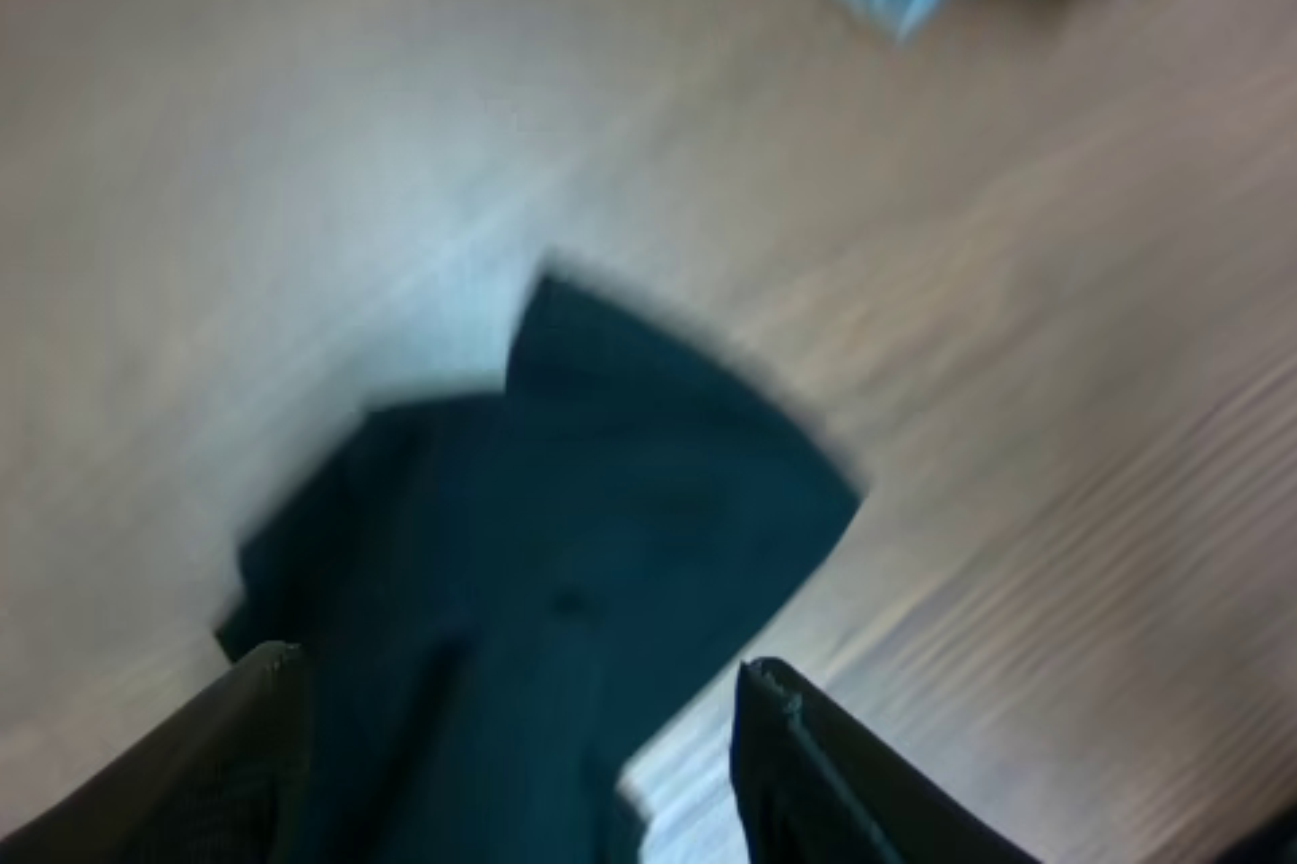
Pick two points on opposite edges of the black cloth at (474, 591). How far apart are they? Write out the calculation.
Real span ≈ 20.9 cm
Edge pixels: (308, 482), (666, 718)
Apparent span = √((666 − 308)² + (718 − 482)²) = 429 px
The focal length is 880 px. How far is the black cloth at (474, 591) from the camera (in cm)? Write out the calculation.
Distance = focal length × real span / apparent span = 880 × 20.9 / 429 = 42.9 cm
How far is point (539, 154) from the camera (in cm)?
44.9
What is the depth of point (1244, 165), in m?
0.499
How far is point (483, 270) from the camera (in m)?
0.440
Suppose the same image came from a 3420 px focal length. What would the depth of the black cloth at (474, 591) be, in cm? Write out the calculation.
Distance = focal length × real span / apparent span = 3420 × 20.9 / 429 = 166.6 cm
